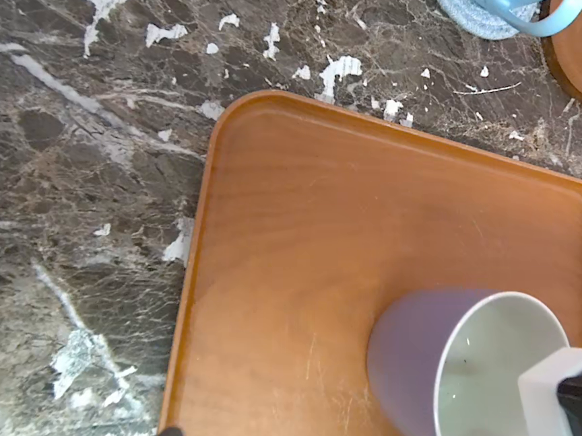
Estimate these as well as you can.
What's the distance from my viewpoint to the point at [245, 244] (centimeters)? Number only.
26.0

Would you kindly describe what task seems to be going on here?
The gripper seems to be picking up a cup from the tray or setting it down there.

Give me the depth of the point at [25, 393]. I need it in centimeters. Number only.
23.9

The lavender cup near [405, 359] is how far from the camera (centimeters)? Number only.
22.9

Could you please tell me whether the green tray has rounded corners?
The tray is actually orange-brown rather than green, and its visible corner is rounded.

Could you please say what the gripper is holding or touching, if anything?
A white gripper finger reaches into the open mouth of the purple cup and appears to be at its rim.

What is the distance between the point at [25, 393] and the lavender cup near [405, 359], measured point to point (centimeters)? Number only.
17.1

